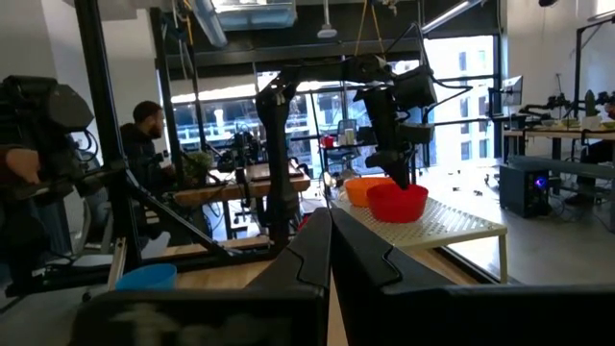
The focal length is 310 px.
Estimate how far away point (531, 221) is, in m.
3.207
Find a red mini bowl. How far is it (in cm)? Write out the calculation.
Location: (396, 203)
Opposite edges: (368, 203), (425, 203)
Size in pixels = 425 - 368 = 57 px
True size ≈ 10.5 cm
Depth = focal length × true size / size in pixels = 310 × 10.5 / 57 = 57.1 cm
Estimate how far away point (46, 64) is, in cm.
305.7
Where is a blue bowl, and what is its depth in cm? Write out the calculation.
Location: (155, 277)
Opposite edges: (122, 277), (176, 276)
Size in pixels = √((176 - 122)² + (277 - 276)²) = 54 px
True size ≈ 10.9 cm
Depth = focal length × true size / size in pixels = 310 × 10.9 / 54 = 62.6 cm
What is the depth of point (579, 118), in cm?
318.0
